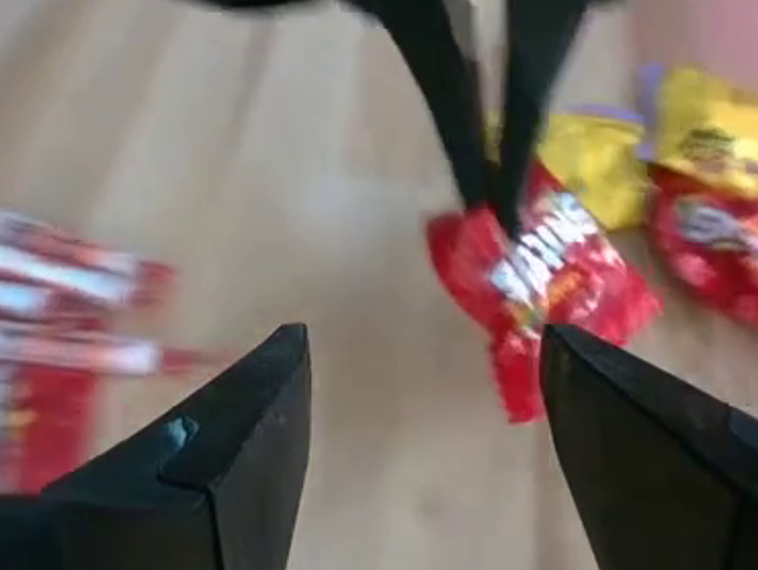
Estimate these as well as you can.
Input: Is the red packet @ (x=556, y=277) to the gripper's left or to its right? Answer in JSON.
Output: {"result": "right"}
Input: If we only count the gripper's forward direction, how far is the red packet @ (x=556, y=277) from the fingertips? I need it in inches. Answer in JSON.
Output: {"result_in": 3.3}
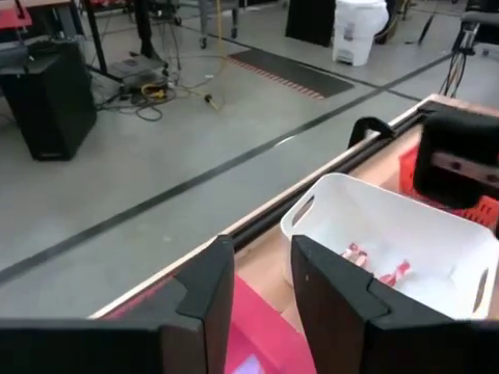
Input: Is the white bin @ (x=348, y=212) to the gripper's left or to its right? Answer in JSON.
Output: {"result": "right"}
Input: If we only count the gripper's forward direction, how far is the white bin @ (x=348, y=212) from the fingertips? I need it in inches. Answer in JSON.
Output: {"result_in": 12.1}
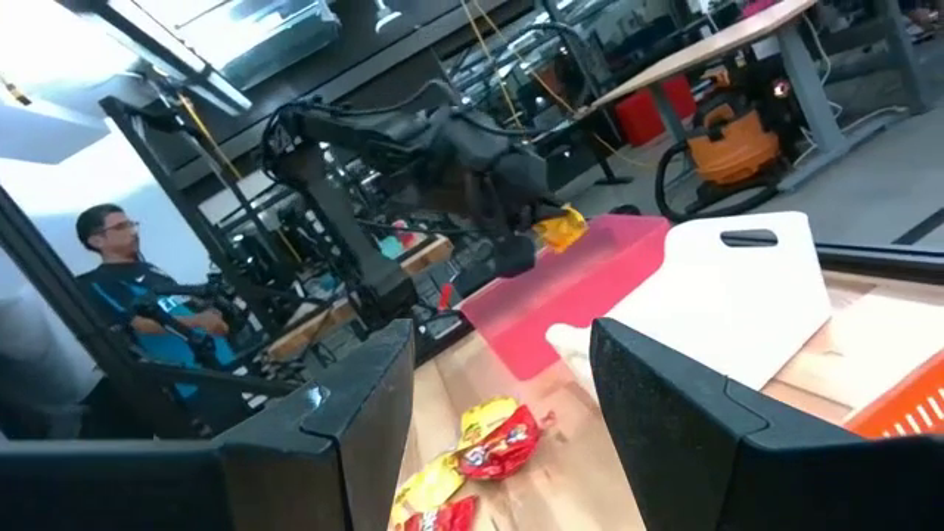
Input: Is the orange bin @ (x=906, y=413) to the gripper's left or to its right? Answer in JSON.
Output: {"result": "right"}
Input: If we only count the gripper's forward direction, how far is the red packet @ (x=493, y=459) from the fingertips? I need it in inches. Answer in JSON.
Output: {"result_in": 9.1}
